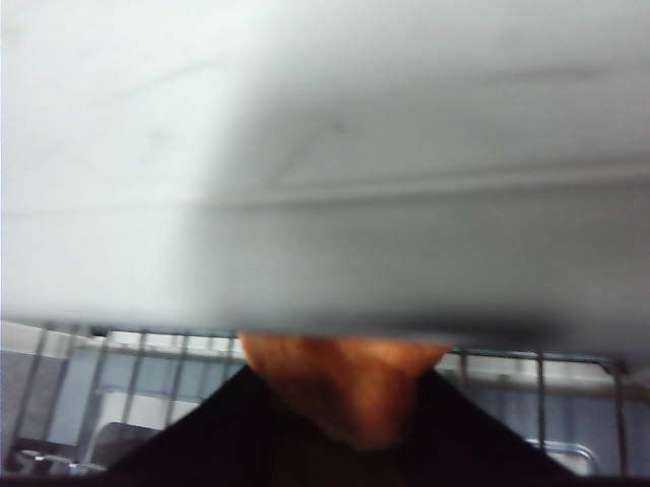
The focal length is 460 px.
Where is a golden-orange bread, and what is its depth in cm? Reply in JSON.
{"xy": [352, 386], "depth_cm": 5.9}
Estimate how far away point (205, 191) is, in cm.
6.3
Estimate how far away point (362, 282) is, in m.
0.060
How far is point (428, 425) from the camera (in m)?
0.081
